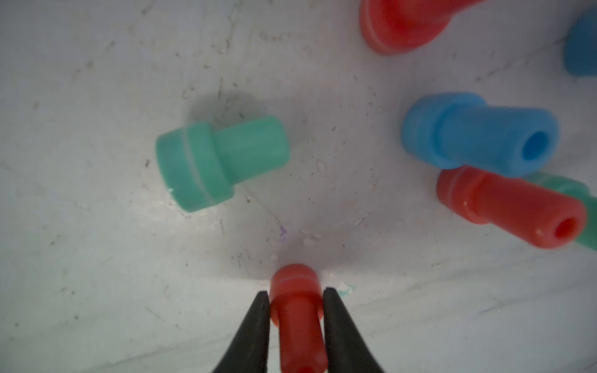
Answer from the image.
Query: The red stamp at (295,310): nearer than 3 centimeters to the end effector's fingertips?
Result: yep
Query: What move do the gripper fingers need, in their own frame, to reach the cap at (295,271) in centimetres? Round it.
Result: 0 centimeters left, 1 centimeter up, 1 centimeter forward
